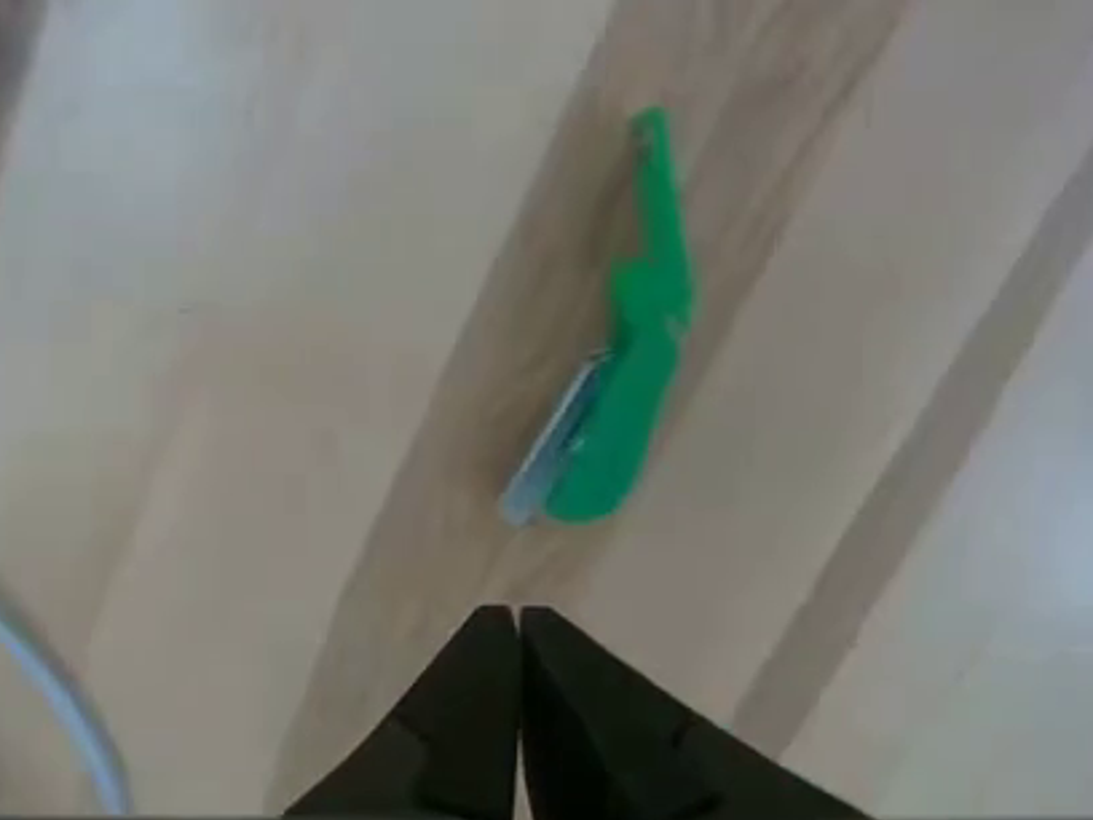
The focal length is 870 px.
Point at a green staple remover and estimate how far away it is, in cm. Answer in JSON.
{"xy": [574, 481], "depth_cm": 16.7}
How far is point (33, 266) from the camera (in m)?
0.156
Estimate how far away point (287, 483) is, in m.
0.171
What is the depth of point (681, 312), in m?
0.160
